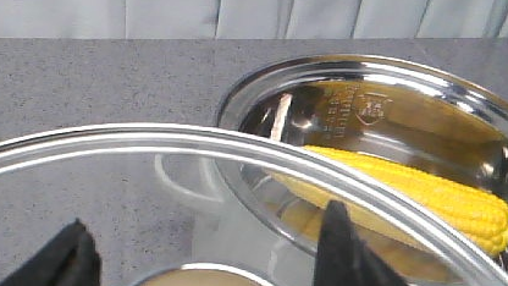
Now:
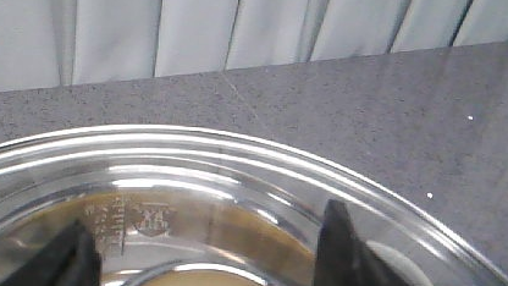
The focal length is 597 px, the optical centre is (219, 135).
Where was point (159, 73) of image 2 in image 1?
[357, 36]
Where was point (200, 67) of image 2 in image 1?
[394, 34]
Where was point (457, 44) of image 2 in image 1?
out of view
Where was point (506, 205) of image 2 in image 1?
out of view
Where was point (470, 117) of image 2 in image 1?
out of view
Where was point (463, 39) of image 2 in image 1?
out of view
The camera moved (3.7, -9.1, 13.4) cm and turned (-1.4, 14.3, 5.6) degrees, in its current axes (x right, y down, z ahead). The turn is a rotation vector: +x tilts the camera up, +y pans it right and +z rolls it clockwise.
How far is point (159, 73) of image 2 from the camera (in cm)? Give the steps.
In image 1: (357, 36)
Lens distortion: small
Corrected for the turn = (357, 36) rotated by (1.4, -14.3, -5.6) degrees = (195, 18)
Parallax in y = 18 - 73 = -55 px
Pixels from centre = 18 - 135 = -117 px
Depth = (focal length × move down - pixels from centre × move ahead) / parallax = (597 × (-9.1) - (-117) × 13.4) / (-55) = (-5432.7 - (-1567.8)) / (-55) = -3864.9 / (-55) = 70.3 cm
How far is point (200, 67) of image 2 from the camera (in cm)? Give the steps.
In image 1: (394, 34)
Lens distortion: small
Corrected for the turn = (394, 34) rotated by (1.4, -14.3, -5.6) degrees = (230, 14)
Parallax in y = 14 - 67 = -53 px
Pixels from centre = 14 - 135 = -121 px
Depth = (focal length × move down - pixels from centre × move ahead) / parallax = (597 × (-9.1) - (-121) × 13.4) / (-53) = (-5432.7 - (-1621.4)) / (-53) = -3811.3 / (-53) = 71.9 cm
